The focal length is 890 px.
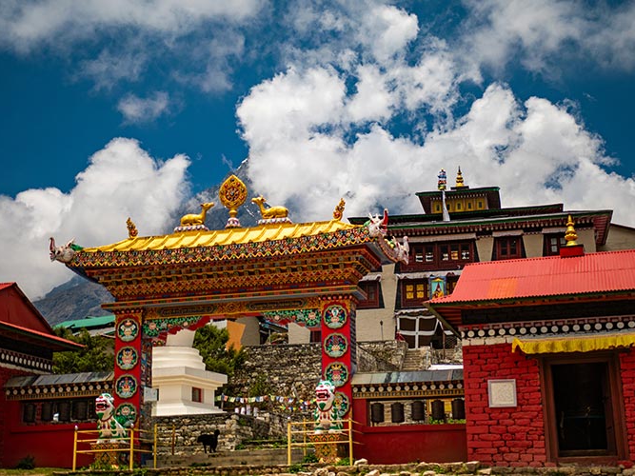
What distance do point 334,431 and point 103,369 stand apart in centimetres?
2001

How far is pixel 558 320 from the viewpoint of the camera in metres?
19.2

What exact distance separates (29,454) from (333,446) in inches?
329

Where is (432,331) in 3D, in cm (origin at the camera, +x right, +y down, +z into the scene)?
(677, 551, 5218)

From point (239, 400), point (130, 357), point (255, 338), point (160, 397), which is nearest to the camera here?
point (130, 357)

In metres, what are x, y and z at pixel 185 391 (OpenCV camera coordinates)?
(-4.19, 4.87, 28.24)

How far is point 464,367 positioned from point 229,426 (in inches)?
363

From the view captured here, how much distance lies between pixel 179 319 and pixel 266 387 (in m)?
18.8

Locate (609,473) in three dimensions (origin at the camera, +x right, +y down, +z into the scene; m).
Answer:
(5.82, 4.69, 17.61)

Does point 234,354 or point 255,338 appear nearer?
point 234,354

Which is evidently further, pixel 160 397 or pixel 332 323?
pixel 160 397

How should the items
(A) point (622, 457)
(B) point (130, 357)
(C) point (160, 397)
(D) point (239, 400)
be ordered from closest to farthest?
(A) point (622, 457)
(B) point (130, 357)
(C) point (160, 397)
(D) point (239, 400)

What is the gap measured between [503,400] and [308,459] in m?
4.54

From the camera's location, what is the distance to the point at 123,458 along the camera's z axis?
70.3 feet

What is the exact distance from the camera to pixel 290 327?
176ft

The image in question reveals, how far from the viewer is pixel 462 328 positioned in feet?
64.8

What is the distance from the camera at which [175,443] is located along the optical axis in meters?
26.0

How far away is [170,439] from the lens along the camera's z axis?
25850mm

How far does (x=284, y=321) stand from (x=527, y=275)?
236 inches

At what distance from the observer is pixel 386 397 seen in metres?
20.6

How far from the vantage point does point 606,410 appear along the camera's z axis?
19.0m

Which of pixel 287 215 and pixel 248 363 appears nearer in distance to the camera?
pixel 287 215

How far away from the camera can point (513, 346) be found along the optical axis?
18.9 m
